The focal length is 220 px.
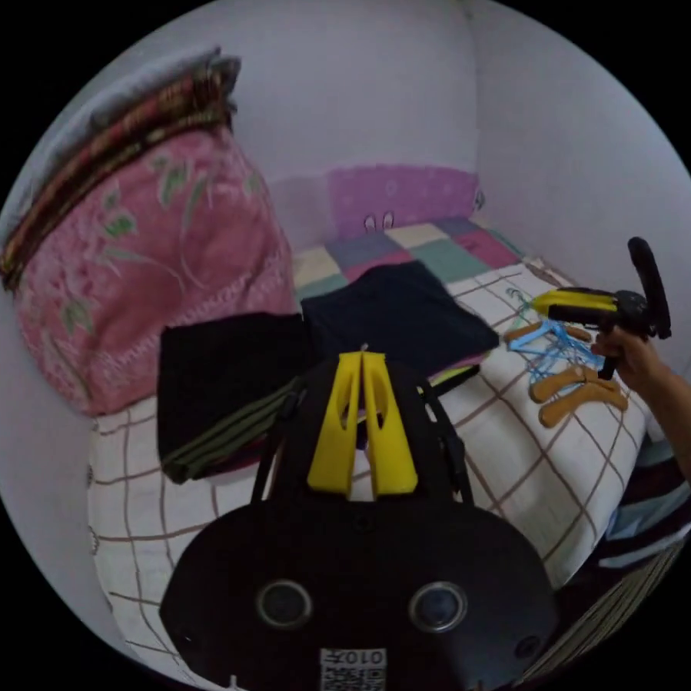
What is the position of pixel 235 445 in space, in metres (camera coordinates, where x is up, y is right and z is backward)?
(-0.157, -0.179, -0.299)

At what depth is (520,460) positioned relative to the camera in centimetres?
27.1

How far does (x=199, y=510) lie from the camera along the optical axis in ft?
0.944

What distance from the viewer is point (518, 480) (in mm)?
248

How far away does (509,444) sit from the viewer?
0.297 meters

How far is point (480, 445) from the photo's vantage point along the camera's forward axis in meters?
0.311

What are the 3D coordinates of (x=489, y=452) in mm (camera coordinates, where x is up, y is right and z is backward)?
(-186, 252, -298)

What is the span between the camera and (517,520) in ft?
0.660

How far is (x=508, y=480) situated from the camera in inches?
10.03

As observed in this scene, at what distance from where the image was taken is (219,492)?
0.316 m

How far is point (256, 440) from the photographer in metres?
0.316

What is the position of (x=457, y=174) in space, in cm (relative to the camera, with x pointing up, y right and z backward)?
(107.2, 67.1, -97.7)
